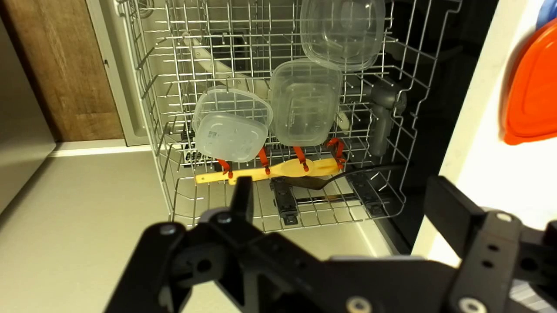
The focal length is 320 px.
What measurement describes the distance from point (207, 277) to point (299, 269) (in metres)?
0.046

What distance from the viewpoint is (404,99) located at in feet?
2.251

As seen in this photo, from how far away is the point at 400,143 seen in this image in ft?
2.461

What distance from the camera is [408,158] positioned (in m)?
0.709

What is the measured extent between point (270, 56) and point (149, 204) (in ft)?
1.955

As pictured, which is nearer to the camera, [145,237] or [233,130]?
[145,237]

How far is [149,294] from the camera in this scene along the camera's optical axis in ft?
0.265

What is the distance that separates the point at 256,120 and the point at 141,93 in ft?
0.749

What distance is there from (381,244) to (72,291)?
2.413ft

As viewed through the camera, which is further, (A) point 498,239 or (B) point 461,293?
(A) point 498,239

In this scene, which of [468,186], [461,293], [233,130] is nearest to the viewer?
[461,293]

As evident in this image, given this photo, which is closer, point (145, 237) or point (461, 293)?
point (461, 293)

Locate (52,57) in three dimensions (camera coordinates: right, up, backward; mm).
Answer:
(-752, 329, -1055)

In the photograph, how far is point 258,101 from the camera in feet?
2.182

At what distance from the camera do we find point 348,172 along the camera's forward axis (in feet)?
2.642

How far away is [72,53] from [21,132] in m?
0.301

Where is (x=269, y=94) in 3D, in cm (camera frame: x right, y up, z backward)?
(-2.5, 13.6, -69.2)

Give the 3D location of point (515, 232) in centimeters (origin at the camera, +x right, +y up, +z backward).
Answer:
(7.9, -2.5, -10.7)

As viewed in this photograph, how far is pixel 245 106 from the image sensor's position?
0.662 meters

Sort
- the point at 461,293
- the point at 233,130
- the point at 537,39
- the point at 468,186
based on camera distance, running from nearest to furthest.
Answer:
the point at 461,293 < the point at 537,39 < the point at 468,186 < the point at 233,130

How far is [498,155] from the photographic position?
414 mm

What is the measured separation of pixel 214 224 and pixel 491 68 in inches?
15.00

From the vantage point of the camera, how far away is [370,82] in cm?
75.0
